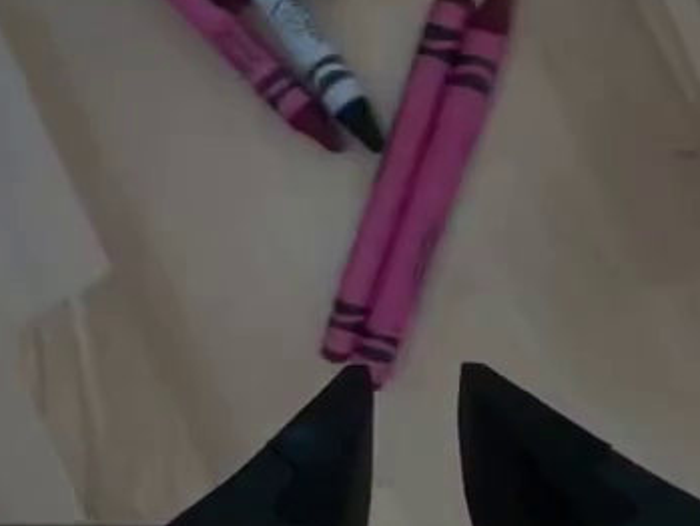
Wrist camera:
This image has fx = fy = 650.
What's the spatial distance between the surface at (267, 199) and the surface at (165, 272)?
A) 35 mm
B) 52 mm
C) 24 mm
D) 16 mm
A)
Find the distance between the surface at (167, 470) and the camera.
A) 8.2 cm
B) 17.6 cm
B)
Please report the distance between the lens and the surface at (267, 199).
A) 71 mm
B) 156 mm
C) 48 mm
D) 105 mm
B)
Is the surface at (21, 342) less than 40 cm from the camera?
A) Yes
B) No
A)
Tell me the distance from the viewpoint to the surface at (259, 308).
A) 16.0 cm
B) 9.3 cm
A)
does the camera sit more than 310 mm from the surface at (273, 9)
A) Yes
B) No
B)
